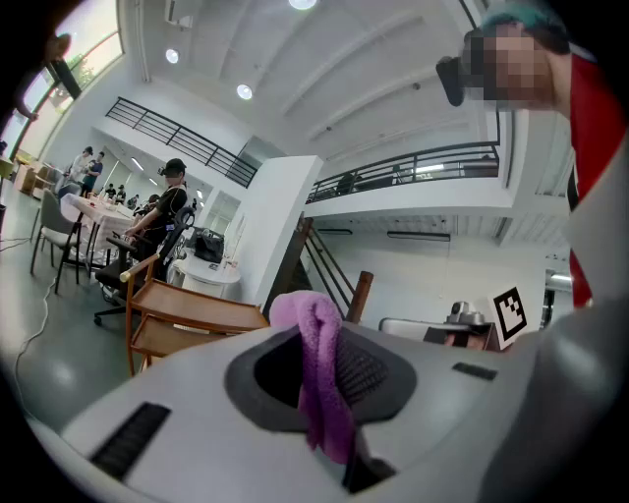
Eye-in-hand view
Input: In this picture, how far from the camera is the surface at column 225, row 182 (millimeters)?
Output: 3514 millimeters or so.
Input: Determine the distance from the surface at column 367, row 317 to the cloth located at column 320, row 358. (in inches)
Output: About 125.2 inches, straight-line.
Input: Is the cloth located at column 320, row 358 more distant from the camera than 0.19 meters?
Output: Nope.
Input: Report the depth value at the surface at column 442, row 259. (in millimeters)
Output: About 2123 millimeters from the camera.
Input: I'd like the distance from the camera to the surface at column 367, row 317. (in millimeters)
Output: I'd estimate 2781 millimeters.
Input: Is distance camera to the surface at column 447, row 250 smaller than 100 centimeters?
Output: Nope.
